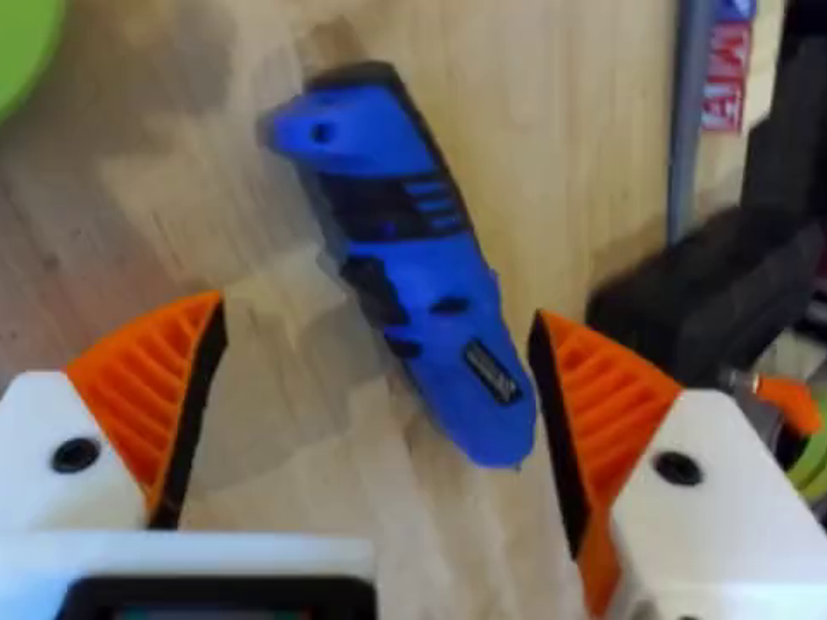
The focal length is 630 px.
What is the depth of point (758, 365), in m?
0.378
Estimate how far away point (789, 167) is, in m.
2.514
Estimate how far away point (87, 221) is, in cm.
17.9
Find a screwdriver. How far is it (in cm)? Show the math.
Pixel: (407, 259)
Opposite edges: (361, 301), (476, 239)
Size in pixels = sqrt((476 - 361)^2 + (301 - 239)^2) = 131 px
Actual size: about 4.7 cm
Distance from the camera = focal length * actual size / size in pixels = 630 * 4.7 / 131 = 22.6 cm
